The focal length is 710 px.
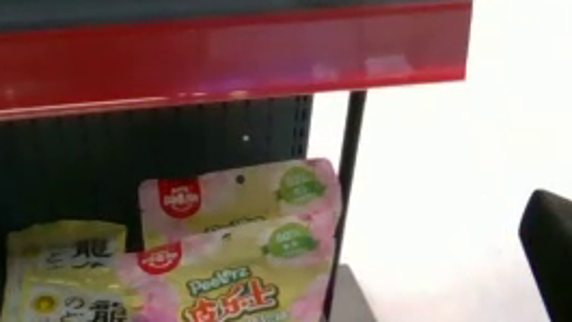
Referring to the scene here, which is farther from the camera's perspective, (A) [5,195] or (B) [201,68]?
(A) [5,195]

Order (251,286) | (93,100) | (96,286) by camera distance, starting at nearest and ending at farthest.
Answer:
(93,100) < (251,286) < (96,286)

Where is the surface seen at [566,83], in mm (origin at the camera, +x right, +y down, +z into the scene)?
(733, -198, 2030)

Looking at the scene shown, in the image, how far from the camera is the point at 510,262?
154.8cm

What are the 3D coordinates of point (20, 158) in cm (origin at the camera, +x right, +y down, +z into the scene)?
(-29.2, -0.3, 75.4)

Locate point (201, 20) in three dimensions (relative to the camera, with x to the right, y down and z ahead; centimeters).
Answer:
(-4.2, -6.8, 35.2)

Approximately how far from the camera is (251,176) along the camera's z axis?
61.4cm

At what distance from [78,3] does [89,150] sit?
443mm

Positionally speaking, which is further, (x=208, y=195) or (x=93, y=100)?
(x=208, y=195)

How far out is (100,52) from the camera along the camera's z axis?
34.3cm

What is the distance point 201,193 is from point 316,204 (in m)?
0.096

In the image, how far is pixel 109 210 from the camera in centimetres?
81.8

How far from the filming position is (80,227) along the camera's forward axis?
795mm

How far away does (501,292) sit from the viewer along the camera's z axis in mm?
1487

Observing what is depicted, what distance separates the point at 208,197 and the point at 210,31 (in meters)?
0.263

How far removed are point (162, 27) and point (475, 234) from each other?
1.355 m

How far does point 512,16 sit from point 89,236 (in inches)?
69.45

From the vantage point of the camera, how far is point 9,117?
337 millimetres

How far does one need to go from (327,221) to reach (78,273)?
297 mm

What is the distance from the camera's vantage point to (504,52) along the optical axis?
6.883 ft

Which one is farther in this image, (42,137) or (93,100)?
(42,137)

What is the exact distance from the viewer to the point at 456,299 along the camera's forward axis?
146.4 cm

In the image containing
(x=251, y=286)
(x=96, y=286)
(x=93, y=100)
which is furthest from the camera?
(x=96, y=286)
